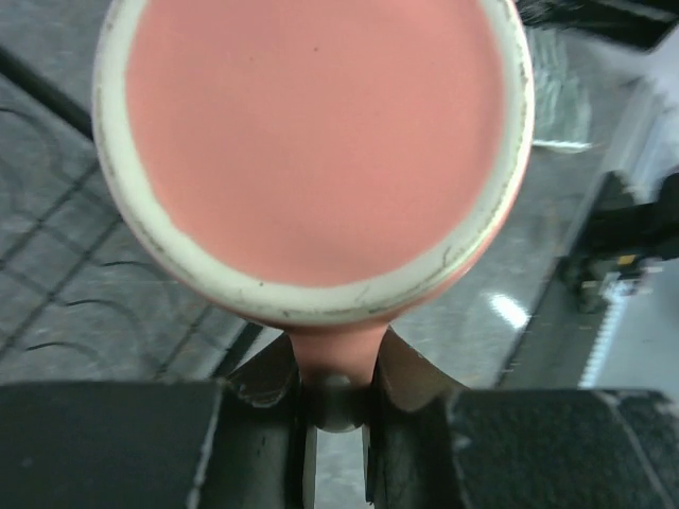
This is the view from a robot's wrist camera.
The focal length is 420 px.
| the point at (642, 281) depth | 60 centimeters |
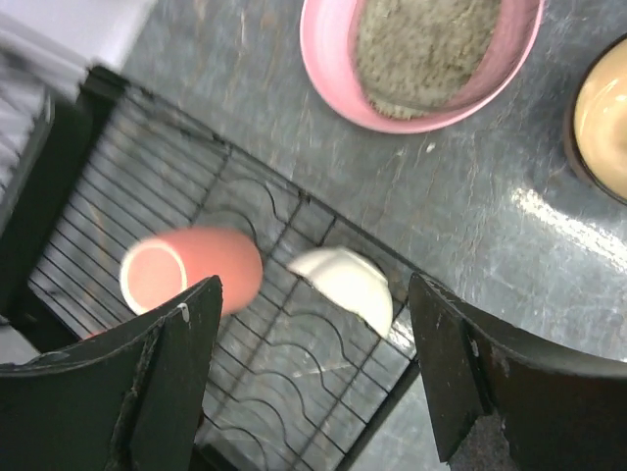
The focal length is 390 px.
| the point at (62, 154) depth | 41 centimeters |
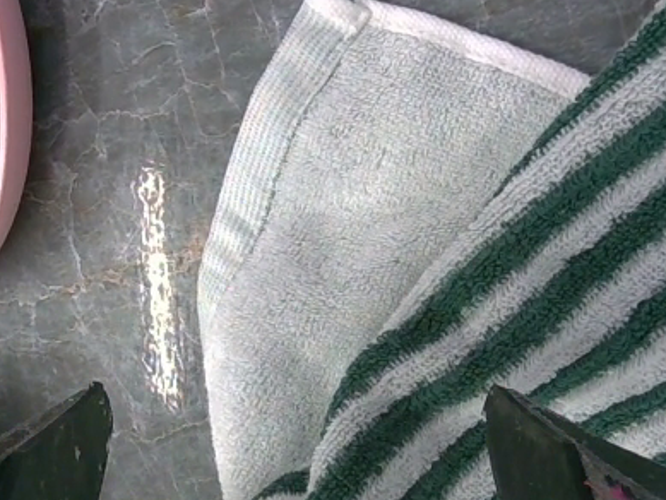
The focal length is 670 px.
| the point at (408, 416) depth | 16 centimeters |
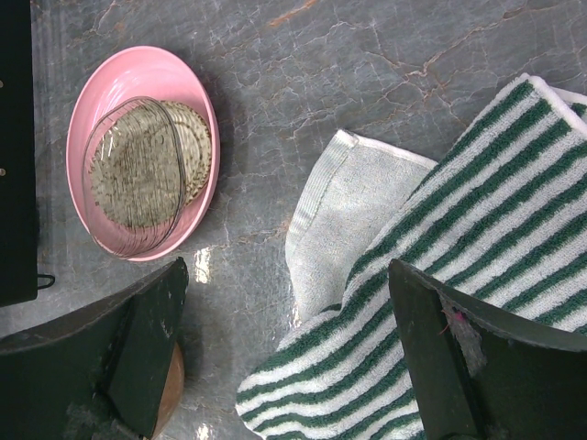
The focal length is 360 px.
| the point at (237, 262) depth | 32 centimeters |
